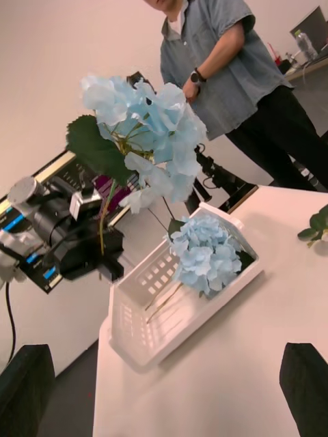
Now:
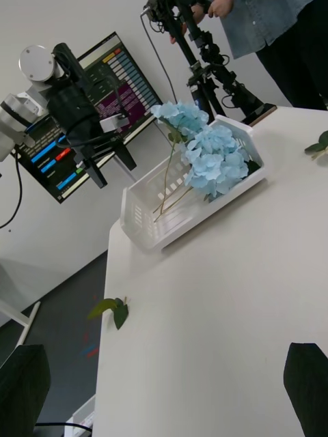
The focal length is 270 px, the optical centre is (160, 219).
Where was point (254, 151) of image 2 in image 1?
[245, 243]
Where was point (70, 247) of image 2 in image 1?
[61, 338]
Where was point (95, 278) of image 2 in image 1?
[89, 373]
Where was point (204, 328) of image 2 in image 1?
out of view
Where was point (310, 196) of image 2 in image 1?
[318, 294]
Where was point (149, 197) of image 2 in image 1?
[140, 293]
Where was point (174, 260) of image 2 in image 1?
[174, 379]
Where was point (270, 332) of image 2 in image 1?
out of view
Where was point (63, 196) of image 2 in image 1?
[50, 285]
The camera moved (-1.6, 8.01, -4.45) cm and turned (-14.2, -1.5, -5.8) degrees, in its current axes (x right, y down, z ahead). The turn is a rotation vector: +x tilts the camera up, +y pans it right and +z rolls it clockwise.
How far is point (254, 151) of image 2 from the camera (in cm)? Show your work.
In image 1: (245, 243)
Lens distortion: small
With the camera's turn undone = (245, 243) rotated by (14.2, 1.5, 5.8) degrees = (254, 185)
Disparity in y = 185 − 151 = 34 px
Pixels from centre = 185 − 219 = -34 px
Depth = (focal length × move down − pixels from centre × move ahead) ÷ disparity = (270 × 8.01 − (-34) × (-4.45)) ÷ 34 = (2162.7 − 151.3) ÷ 34 = 2011.4 ÷ 34 = 59.2 cm
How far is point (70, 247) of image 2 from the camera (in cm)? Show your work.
In image 1: (61, 338)
Lens distortion: small
With the camera's turn undone = (61, 338) rotated by (14.2, 1.5, 5.8) degrees = (68, 255)
Disparity in y = 255 − 247 = 8 px, too small to triangulate
Depth by eye ≈ 275.2 cm
